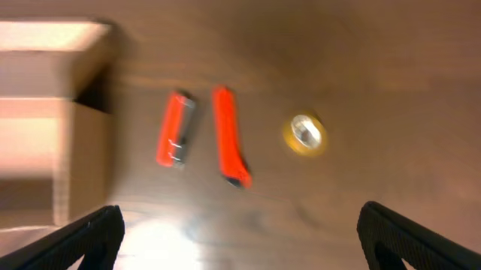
How much approach distance remains between the fingertips and the red plastic box cutter @ (173,141)?
=> 9.8in ahead.
what's the side-to-side gap from the fingers to the red plastic box cutter @ (173,141)
=> Roughly 3.8in to the left for the red plastic box cutter @ (173,141).
